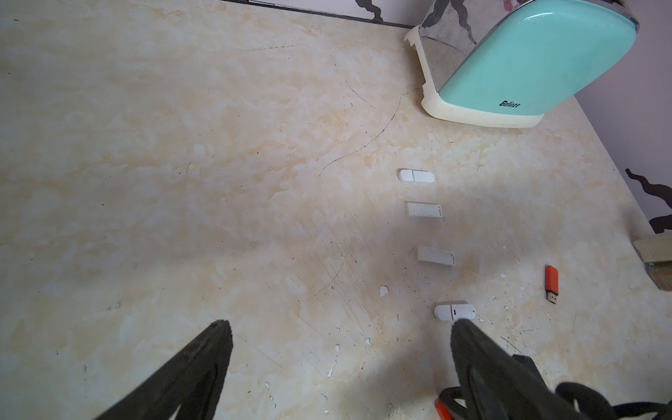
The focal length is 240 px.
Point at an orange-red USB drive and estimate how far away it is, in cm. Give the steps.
Pixel: (552, 282)
Edges: (551, 266), (551, 302)
Size in pixels = 302 - 266 = 36 px
Physical size ≈ 5.2 cm
Depth = focal length × physical size / size in pixels = 240 × 5.2 / 36 = 34.7 cm
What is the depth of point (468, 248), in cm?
34.3
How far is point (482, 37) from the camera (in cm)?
30.9
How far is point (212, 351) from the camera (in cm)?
8.3
